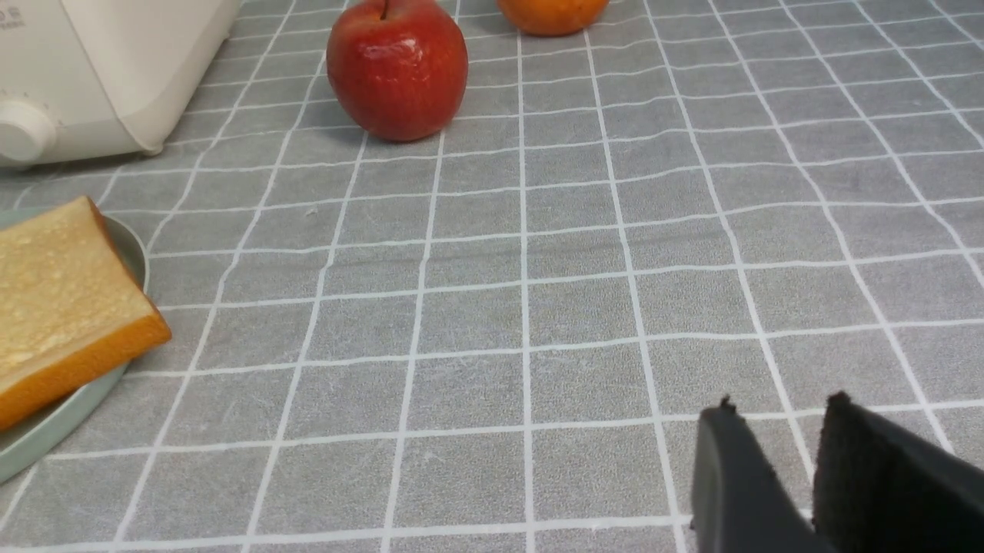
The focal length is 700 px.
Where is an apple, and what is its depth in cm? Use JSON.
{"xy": [397, 51], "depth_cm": 37.7}
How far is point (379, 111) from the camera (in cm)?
39.6
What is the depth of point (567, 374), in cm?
28.2
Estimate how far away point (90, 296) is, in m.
0.294
